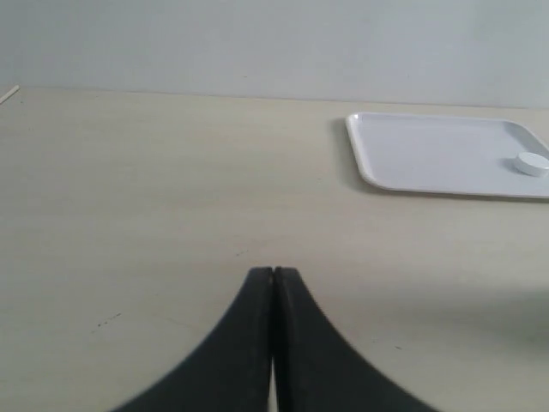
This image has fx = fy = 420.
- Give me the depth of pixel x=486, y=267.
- The distance from the camera to pixel x=486, y=267 is 15.0 in.
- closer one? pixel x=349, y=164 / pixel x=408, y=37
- Measured from the camera, the closer of pixel x=349, y=164 and pixel x=408, y=37 is pixel x=349, y=164.
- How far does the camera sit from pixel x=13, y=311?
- The camera sees pixel x=13, y=311 at a depth of 12.5 in.
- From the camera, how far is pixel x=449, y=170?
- Relative to the camera, pixel x=449, y=170 sits at a depth of 20.2 in.
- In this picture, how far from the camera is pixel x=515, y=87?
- Pixel x=515, y=87 is at a depth of 26.4 in.
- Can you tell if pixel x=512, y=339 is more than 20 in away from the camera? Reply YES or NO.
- NO
